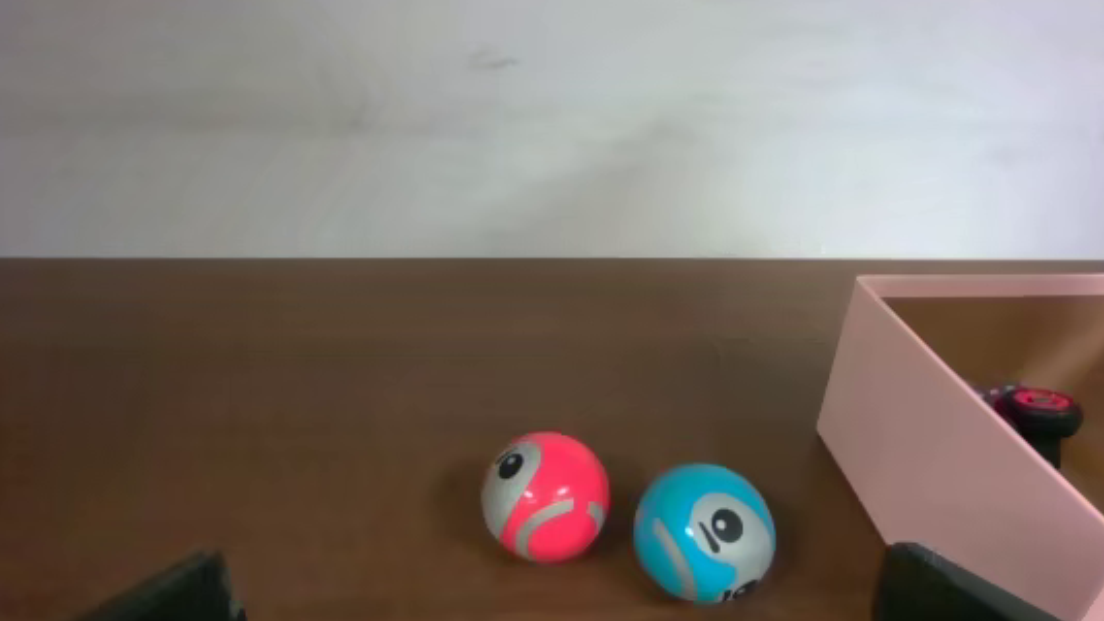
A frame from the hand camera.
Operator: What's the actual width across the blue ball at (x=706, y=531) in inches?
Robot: 2.2 in
